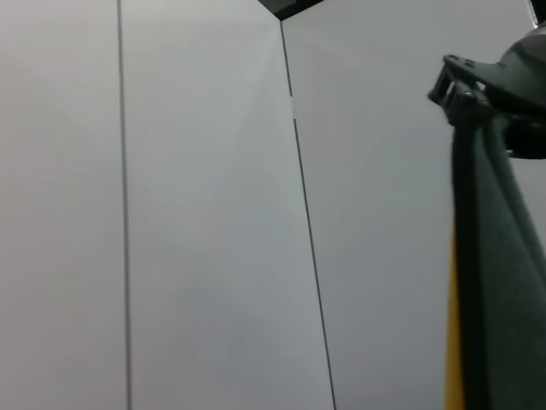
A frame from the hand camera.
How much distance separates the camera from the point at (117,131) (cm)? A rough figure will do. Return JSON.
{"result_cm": 70}
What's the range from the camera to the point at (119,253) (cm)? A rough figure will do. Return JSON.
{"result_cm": 65}
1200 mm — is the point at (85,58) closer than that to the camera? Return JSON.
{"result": true}
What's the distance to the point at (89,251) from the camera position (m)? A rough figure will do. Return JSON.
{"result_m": 0.62}
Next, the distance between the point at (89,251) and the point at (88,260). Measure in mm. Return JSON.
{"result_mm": 8}
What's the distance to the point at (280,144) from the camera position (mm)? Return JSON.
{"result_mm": 1012}
